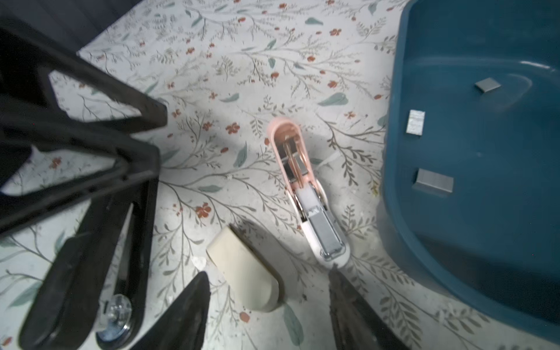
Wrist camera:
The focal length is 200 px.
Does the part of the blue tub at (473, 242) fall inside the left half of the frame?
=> no
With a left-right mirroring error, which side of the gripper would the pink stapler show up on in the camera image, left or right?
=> left
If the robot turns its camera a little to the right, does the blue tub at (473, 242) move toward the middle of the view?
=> yes
